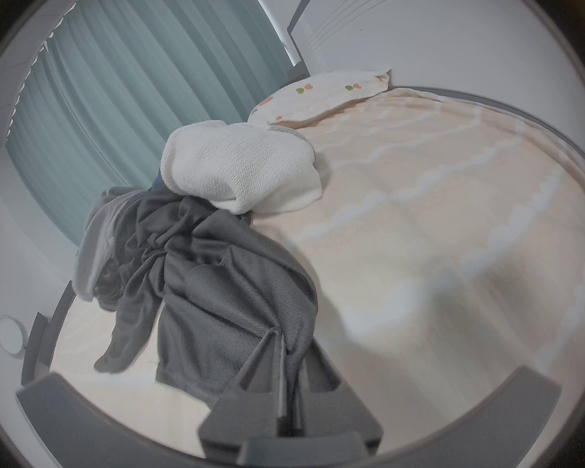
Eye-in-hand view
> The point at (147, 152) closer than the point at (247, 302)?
no
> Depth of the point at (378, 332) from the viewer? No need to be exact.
approximately 69mm
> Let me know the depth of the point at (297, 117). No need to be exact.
approximately 375mm
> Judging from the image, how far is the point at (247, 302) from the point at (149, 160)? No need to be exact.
approximately 1685mm
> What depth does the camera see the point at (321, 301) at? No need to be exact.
approximately 94mm
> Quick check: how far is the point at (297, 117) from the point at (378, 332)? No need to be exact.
approximately 457mm
